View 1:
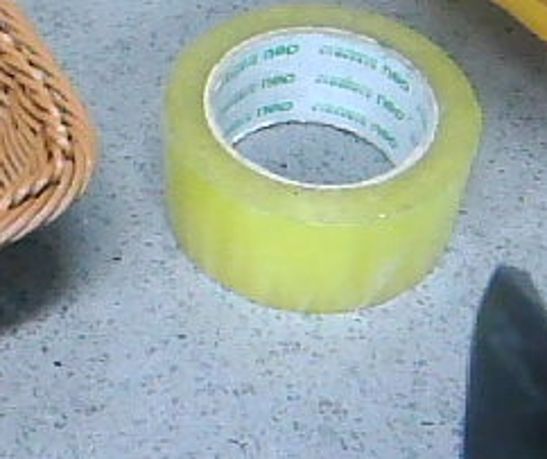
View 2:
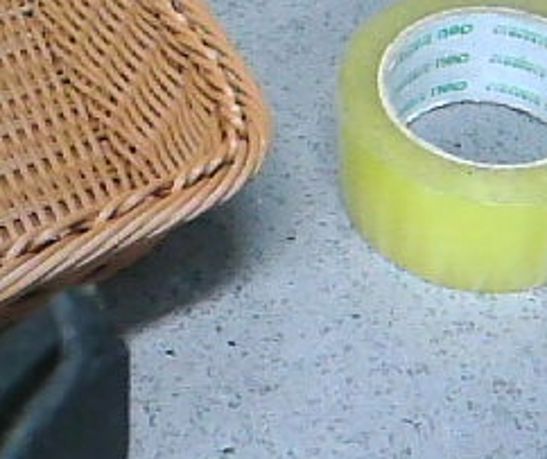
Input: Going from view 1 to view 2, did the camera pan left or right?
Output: Left
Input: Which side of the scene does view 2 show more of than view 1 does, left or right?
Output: Left
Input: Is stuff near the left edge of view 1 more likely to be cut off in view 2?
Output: No
